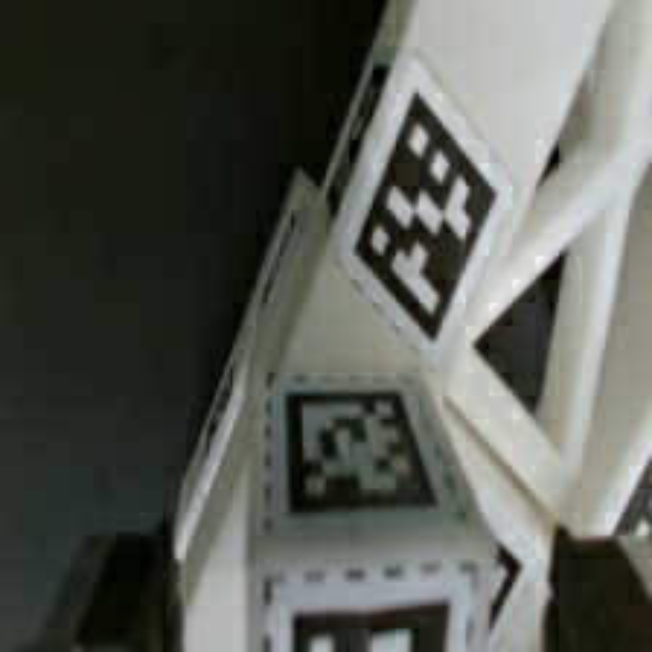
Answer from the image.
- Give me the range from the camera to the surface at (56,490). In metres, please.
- 0.193 m
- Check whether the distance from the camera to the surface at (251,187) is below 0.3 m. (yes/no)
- Yes
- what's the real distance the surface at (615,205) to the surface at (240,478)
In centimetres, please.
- 8.7 cm
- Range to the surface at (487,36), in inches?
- 3.2 in
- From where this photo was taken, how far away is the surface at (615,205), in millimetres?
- 99 mm
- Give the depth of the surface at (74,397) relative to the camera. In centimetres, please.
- 18.7 cm
